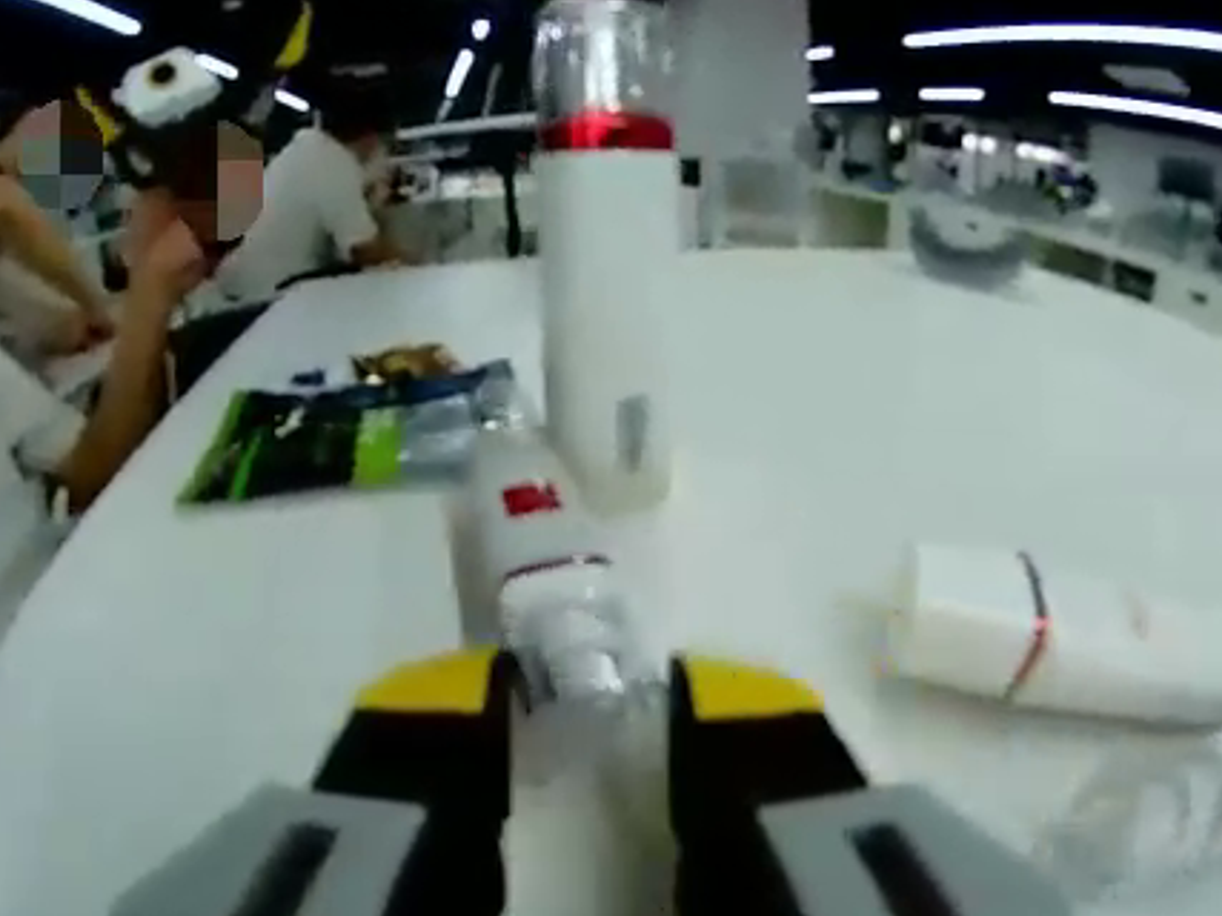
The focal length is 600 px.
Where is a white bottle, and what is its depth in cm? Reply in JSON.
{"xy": [605, 161], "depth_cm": 15.8}
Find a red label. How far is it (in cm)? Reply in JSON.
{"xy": [528, 496], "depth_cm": 15.7}
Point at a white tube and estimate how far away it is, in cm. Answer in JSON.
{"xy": [991, 625], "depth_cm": 10.0}
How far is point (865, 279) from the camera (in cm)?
63.2
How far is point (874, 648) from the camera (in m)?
0.140
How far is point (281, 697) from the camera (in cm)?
12.5
